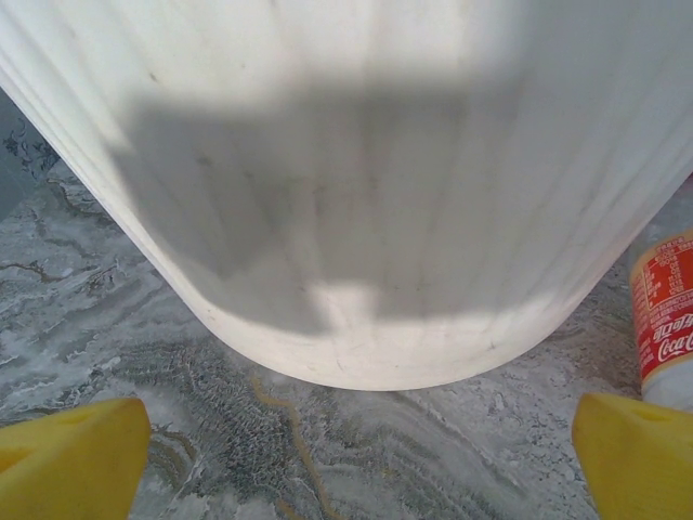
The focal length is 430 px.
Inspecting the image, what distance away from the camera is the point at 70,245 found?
21.9 cm

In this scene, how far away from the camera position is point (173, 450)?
5.99 inches

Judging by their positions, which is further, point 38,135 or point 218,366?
point 38,135

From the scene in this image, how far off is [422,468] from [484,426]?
27 mm

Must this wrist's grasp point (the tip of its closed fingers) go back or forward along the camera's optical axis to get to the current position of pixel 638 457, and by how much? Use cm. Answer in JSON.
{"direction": "back", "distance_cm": 2.1}

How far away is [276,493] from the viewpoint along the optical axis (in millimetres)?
141

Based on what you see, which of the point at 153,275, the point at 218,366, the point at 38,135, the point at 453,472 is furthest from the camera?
the point at 38,135

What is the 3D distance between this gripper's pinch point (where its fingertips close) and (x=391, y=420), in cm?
6.6

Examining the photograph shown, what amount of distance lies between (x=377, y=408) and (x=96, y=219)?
182mm

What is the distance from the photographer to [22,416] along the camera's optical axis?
6.44 inches

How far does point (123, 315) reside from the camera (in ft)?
0.622

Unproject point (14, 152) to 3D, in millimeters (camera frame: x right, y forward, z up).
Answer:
(-237, 296, 76)

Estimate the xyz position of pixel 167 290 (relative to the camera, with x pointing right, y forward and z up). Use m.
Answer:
(-0.086, 0.197, -0.014)

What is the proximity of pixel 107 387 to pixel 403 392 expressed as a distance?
118 mm

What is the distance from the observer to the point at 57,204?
9.43 inches

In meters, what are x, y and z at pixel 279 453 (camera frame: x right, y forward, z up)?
(-0.025, 0.149, -0.068)

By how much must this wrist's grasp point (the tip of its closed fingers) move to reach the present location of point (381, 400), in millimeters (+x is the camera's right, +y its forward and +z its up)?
(10, 66, -17)

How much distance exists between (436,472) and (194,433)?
0.088m

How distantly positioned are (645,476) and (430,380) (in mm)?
82

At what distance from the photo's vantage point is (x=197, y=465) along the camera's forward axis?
0.487ft

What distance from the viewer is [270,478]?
0.473 feet

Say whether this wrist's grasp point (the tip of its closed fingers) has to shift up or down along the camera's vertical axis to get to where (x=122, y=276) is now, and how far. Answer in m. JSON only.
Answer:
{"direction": "up", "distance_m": 0.027}

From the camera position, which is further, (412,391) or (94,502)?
(412,391)

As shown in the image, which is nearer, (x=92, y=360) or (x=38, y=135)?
(x=92, y=360)

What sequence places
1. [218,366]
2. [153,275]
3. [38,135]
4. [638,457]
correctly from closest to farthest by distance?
[638,457]
[218,366]
[153,275]
[38,135]

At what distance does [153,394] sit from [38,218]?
0.460ft

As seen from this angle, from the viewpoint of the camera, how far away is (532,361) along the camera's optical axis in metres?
0.164
